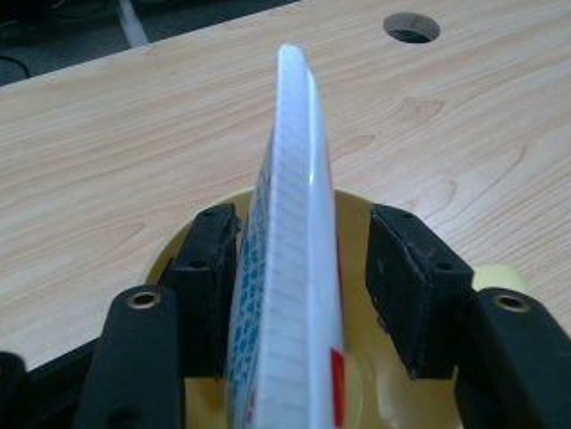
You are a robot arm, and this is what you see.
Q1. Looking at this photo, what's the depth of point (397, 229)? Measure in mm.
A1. About 90 mm

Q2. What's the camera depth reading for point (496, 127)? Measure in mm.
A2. About 285 mm

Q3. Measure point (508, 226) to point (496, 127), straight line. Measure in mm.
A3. About 86 mm

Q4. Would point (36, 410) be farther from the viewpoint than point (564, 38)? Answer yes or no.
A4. No

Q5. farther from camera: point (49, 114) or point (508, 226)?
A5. Point (49, 114)

